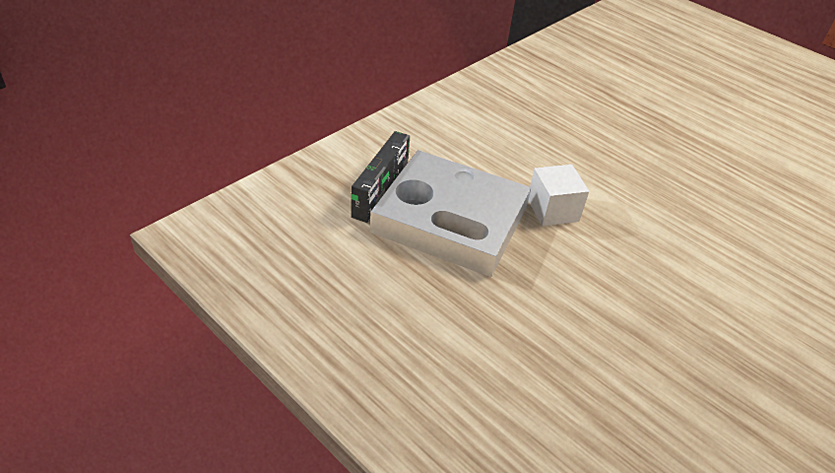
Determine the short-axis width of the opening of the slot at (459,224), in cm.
approx. 2.7 centimetres

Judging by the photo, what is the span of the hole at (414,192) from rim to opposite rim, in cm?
approx. 4.1 centimetres

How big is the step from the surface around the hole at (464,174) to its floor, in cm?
approx. 0.4 centimetres

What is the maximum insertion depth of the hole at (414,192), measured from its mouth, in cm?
approx. 2.9 centimetres

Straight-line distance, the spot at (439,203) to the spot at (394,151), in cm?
approx. 8.4 centimetres

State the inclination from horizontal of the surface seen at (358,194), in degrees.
approx. 89°

